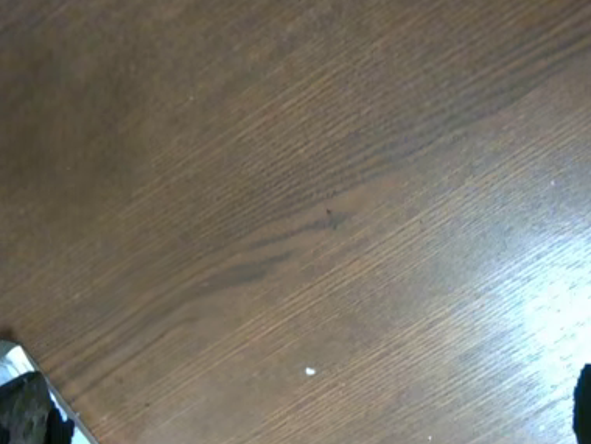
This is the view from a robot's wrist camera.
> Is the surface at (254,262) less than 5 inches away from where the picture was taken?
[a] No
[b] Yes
a
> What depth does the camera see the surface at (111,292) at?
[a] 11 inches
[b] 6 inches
a
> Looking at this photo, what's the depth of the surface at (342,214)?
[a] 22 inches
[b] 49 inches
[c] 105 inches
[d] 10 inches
d
